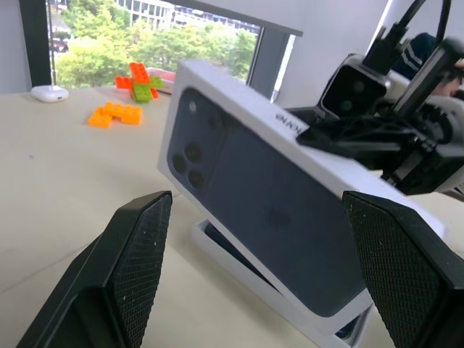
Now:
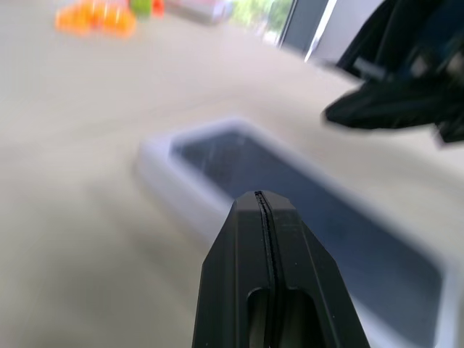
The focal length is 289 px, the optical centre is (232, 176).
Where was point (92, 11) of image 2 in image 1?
[112, 109]
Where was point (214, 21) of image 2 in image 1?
hidden
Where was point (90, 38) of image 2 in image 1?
[115, 130]
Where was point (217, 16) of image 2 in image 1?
hidden
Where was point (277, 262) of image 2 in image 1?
on the gripper
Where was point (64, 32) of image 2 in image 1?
[96, 129]
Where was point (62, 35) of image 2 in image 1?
[95, 131]
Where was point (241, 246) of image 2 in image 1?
on the gripper
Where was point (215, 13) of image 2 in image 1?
hidden
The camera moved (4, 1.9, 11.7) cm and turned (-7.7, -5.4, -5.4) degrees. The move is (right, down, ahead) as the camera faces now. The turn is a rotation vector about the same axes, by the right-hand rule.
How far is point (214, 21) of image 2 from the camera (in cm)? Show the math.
Same point in image 1: hidden, so can't triangulate
Estimated depth ~ 61.1 cm
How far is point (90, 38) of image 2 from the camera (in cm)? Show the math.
Same point in image 1: (115, 130)
Lens distortion: small
Corrected for the turn = (115, 130) rotated by (7.7, 5.4, 5.4) degrees = (149, 82)
Parallax in x = 149 - 90 = 59 px
Pixels from centre = 149 - 232 = -83 px
Depth = (focal length * move right - pixels from centre * move ahead) / parallax = (289 * 4 - (-83) * 11.7) / 59 = (1156 - (-971.1)) / 59 = 2127.1 / 59 = 36.1 cm
